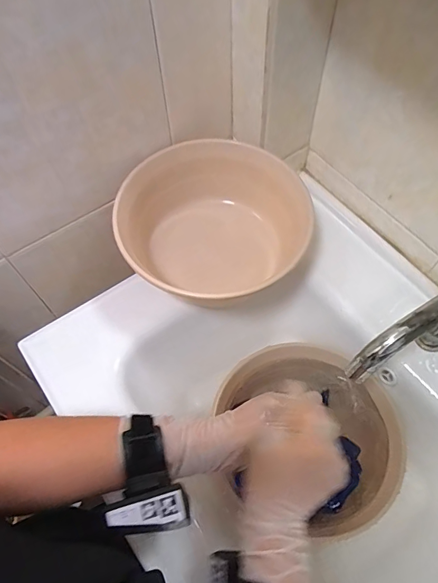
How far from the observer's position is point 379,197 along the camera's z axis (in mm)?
526

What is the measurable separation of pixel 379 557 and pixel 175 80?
0.62 meters

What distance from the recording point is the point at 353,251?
0.58 metres

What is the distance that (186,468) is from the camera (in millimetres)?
345

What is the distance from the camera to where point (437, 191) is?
45.1 centimetres

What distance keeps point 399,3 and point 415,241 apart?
0.25 metres

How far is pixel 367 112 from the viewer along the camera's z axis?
1.589ft

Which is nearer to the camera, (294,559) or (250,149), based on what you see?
(294,559)

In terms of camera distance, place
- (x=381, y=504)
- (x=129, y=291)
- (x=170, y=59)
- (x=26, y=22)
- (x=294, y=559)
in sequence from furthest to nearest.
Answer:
(x=129, y=291) → (x=170, y=59) → (x=381, y=504) → (x=26, y=22) → (x=294, y=559)

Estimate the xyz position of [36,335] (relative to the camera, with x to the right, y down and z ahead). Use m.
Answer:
(-0.226, 0.060, 0.497)

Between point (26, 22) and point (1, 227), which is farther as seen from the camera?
point (1, 227)

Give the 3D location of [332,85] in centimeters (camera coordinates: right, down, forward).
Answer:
(13.7, -24.0, 50.7)

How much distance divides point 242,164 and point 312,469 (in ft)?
1.31

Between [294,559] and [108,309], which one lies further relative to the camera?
[108,309]

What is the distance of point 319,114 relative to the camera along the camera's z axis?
549 millimetres

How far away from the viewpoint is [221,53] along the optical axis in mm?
505

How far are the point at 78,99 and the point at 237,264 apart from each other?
259 mm

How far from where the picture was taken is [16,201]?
474 millimetres

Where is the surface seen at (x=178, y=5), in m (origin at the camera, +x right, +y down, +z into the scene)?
(-0.040, -0.279, 0.435)

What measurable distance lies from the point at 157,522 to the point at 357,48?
0.51m

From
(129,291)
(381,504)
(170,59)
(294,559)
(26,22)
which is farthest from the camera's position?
(129,291)

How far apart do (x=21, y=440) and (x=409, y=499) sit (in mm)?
460

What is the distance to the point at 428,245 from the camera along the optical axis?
0.50m
